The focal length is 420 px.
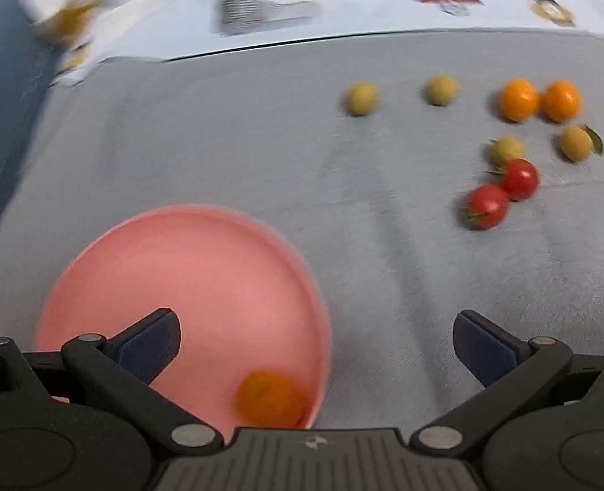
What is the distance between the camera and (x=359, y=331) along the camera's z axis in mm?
261

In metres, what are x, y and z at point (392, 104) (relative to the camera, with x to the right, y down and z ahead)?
(0.080, -0.124, 0.351)

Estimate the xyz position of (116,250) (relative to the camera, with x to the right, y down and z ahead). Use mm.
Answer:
(-137, 5, 288)

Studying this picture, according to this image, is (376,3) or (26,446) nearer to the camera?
(26,446)

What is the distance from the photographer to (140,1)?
470 mm

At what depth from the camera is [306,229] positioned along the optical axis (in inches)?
11.95

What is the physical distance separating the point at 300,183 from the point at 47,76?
1.186ft

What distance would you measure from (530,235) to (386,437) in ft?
0.869

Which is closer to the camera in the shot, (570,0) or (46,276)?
(46,276)

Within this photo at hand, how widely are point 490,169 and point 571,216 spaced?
0.076 metres

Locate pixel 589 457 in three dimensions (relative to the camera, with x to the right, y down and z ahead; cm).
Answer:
(4.4, 3.5, 4.8)

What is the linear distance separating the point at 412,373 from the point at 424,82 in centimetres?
26.2

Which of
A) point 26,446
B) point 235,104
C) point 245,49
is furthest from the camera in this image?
point 245,49

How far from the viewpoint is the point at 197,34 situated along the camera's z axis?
0.428 meters

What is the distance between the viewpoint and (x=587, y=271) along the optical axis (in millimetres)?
253

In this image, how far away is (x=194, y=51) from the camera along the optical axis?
41.5 centimetres

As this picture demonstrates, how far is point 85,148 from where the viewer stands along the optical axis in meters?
0.355

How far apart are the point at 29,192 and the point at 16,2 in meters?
0.251

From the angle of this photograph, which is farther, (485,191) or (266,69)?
(266,69)

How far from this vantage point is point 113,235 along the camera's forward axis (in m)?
0.286

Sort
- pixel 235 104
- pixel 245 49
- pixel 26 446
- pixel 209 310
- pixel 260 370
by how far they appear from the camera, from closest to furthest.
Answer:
pixel 26 446
pixel 260 370
pixel 209 310
pixel 235 104
pixel 245 49

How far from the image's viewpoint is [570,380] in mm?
79

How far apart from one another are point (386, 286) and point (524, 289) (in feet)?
0.317
